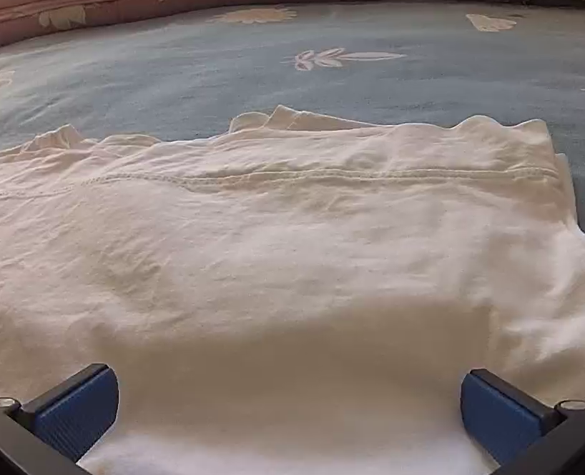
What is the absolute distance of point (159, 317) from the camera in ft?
0.54

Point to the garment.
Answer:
(203, 258)

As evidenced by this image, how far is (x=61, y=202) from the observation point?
26.5 cm

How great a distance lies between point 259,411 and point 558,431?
8.1 centimetres

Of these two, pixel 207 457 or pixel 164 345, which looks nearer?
pixel 207 457

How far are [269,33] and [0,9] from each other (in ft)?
2.77

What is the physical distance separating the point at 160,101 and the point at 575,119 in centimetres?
34.8

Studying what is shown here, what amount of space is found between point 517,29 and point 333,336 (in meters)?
0.62

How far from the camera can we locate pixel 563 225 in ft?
0.62

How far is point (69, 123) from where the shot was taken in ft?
1.49

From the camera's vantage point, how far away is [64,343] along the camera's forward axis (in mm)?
165

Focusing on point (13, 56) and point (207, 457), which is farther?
point (13, 56)

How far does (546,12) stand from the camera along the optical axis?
2.517 feet

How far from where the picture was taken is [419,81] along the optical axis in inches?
17.05

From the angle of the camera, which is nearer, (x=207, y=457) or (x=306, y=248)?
(x=207, y=457)

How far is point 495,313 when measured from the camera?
0.492 feet

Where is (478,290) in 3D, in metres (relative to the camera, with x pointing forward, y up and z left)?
(0.159, -0.016, -0.058)

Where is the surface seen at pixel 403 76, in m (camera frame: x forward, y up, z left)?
(0.454, 0.144, -0.099)
